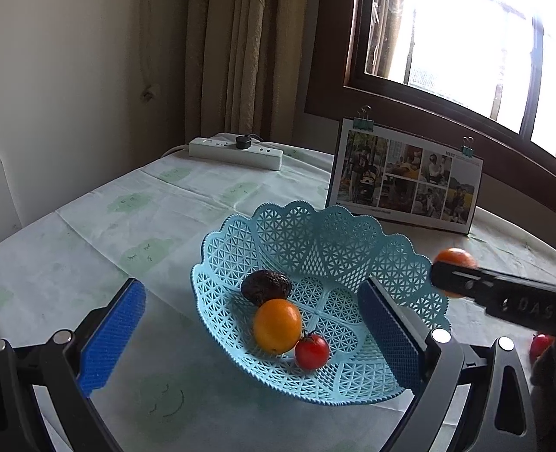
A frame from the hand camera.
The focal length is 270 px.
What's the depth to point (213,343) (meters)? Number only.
0.196

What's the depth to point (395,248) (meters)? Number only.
0.264

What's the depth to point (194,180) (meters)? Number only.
0.419

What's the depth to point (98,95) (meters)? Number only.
0.509

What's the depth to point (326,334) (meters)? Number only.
0.216

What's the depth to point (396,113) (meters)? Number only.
0.711

